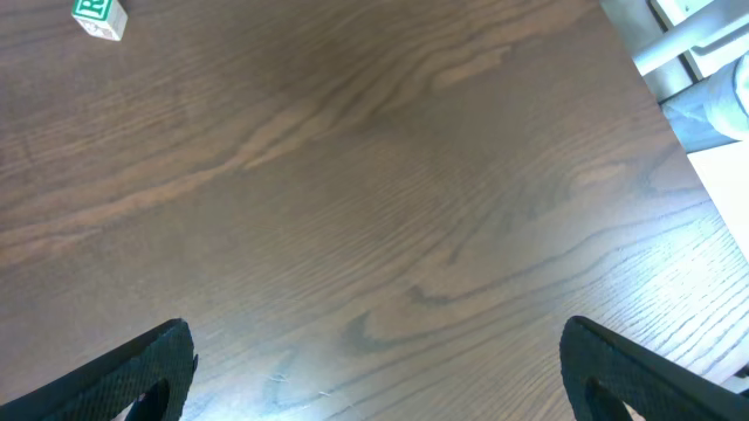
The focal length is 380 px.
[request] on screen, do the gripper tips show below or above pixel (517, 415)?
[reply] Above
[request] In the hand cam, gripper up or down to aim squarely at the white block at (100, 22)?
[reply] Up
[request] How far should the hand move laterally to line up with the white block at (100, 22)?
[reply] Left by 10.0 inches
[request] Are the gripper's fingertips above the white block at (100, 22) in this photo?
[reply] No
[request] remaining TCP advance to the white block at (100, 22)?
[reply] ~12.4 inches
